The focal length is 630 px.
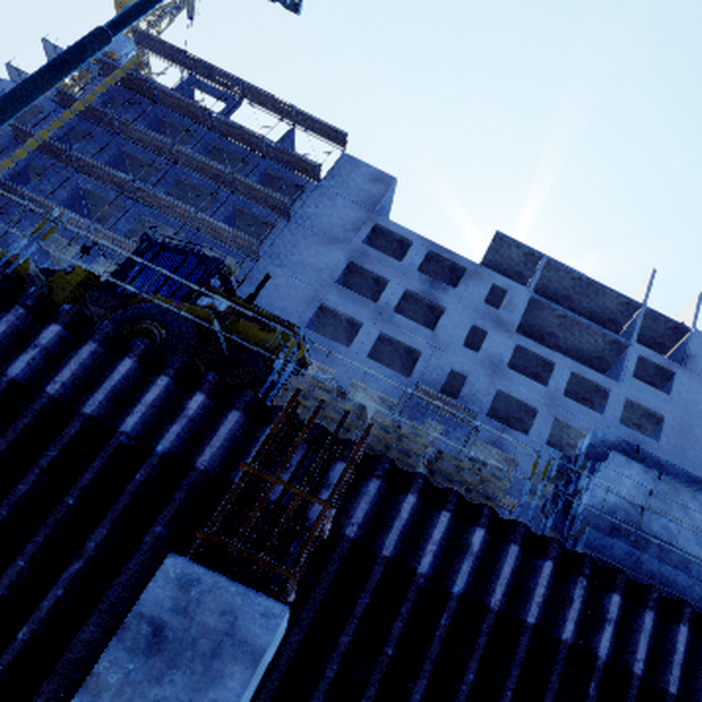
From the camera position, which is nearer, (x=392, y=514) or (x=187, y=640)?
(x=187, y=640)

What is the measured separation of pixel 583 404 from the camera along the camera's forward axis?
138 feet

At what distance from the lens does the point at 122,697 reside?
101 inches

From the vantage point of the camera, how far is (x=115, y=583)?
6.98m

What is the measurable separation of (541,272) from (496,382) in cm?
1218

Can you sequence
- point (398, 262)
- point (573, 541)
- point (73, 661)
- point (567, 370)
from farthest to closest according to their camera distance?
point (398, 262), point (567, 370), point (573, 541), point (73, 661)

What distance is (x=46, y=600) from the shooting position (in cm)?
682

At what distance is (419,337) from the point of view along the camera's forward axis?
39.5m

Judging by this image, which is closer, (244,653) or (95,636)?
(244,653)

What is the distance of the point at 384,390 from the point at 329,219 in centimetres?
1326

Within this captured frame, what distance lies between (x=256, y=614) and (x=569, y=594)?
599 cm

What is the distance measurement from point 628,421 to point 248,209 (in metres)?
28.9

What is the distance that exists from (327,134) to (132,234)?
14.8 metres

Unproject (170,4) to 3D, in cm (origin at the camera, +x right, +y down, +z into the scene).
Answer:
(-1767, -3457, 7426)

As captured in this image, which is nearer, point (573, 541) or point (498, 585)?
point (498, 585)

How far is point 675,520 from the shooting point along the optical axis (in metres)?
8.96

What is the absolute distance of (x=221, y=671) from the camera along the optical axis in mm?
2656

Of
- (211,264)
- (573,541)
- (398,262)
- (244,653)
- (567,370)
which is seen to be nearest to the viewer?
(244,653)

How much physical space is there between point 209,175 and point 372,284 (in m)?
12.1

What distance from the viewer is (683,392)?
39.9m

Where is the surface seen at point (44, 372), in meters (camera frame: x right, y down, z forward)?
(-3.74, 0.35, 8.51)

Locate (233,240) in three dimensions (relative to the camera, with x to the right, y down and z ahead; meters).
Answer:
(-6.77, -6.28, 40.76)

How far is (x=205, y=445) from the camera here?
26.5 ft
